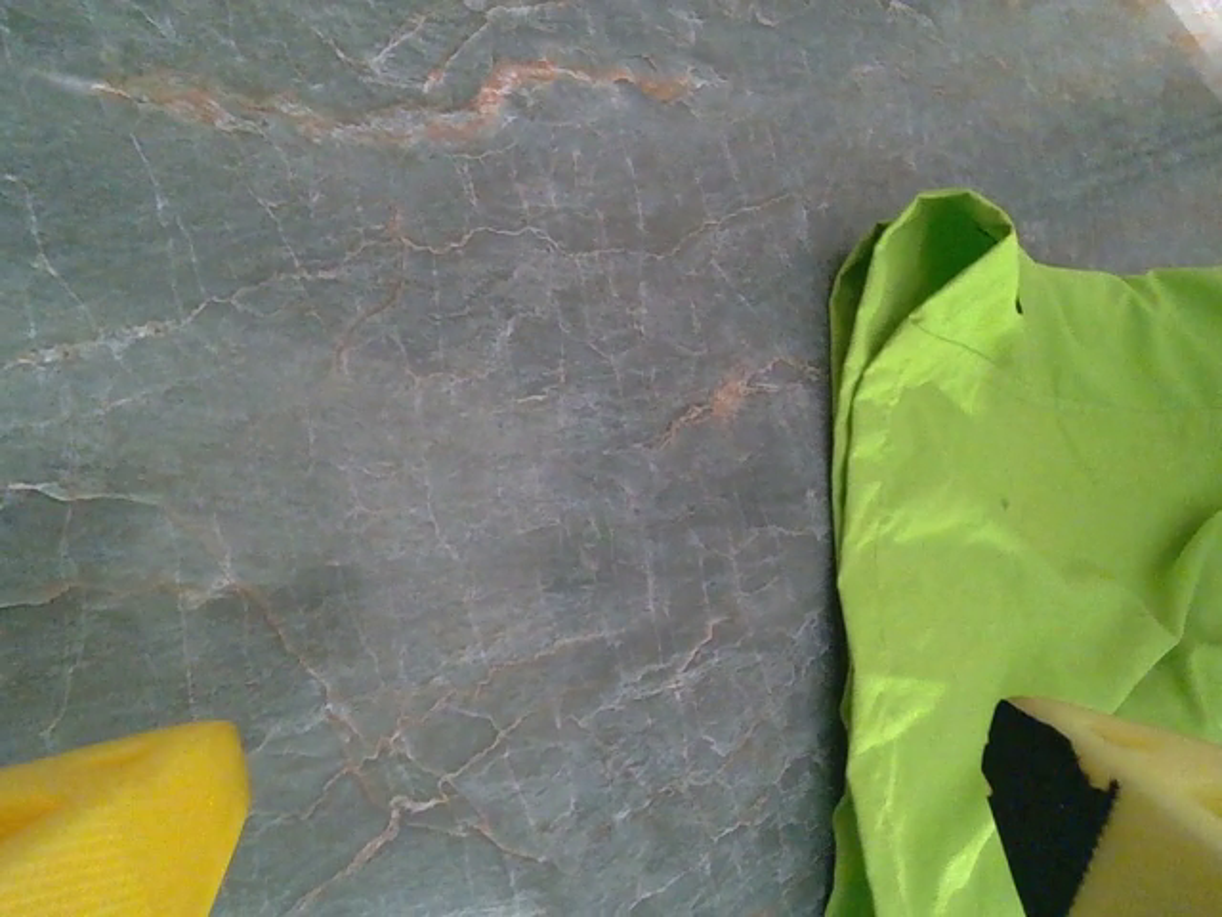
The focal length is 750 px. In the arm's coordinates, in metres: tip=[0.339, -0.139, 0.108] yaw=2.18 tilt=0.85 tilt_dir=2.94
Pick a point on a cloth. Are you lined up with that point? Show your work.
Cloth: at (1028, 434)
Where the gripper would land if lowered straight down: (349, 650)
Error right in the picture ≈ 0.314 m
Error up in the picture ≈ 0.067 m
Picture right, in the arm's axes = (cos(yaw), sin(yaw)) = (cos(2.18), sin(2.18)) = (-0.572, 0.820)
Picture up, in the arm's axes = (-sin(yaw), cos(yaw)) = (-0.820, -0.572)
Move = error right × picture right + error up × picture up = 0.314 × (-0.572, 0.820) + 0.067 × (-0.820, -0.572) = (-0.235, 0.219) m
New position = tip + move = (0.339, -0.139) + (-0.235, 0.219) = (0.104, 0.080) m
Length of the move = √((-0.235)² + 0.219²) = 0.321 m
Lined up (within 0.02 m)? 0.321 ≥ 0.02, so no
